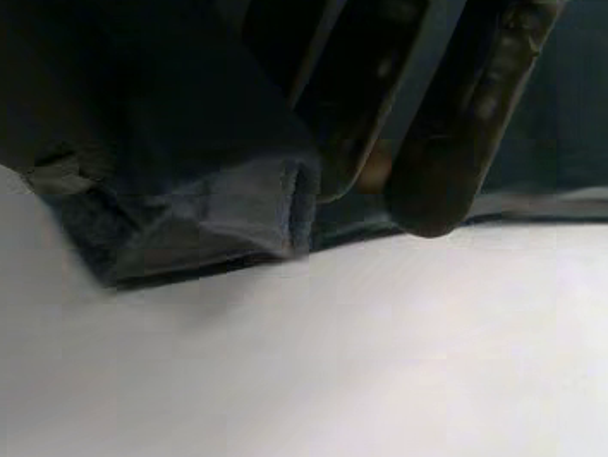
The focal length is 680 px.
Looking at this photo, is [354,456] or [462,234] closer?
[354,456]

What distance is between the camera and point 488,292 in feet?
0.812

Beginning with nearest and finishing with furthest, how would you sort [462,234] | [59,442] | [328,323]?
1. [59,442]
2. [328,323]
3. [462,234]

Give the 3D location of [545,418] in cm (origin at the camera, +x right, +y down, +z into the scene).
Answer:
(8.4, 6.7, 25.1)

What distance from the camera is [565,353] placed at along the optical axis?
0.263 meters

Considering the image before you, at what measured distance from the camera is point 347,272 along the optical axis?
8.51 inches

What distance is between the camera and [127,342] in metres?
0.186

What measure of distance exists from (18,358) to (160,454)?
4.8 cm

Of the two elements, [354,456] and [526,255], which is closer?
[354,456]

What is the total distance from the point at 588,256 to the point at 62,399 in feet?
0.677

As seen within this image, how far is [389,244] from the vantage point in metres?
0.229

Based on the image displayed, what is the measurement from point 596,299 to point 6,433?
0.221 meters

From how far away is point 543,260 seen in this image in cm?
26.6

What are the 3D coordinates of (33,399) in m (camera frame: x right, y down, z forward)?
(-0.073, 0.046, 0.175)

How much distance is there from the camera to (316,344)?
207 millimetres

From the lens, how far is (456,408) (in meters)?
0.230

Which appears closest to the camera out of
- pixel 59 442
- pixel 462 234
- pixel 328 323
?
pixel 59 442

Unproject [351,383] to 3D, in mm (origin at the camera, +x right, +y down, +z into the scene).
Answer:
(14, 47, 210)

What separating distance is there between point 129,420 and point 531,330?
0.148 m

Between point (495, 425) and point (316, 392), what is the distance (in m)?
0.070

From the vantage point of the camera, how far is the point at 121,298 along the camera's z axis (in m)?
0.187

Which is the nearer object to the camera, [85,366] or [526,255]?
[85,366]
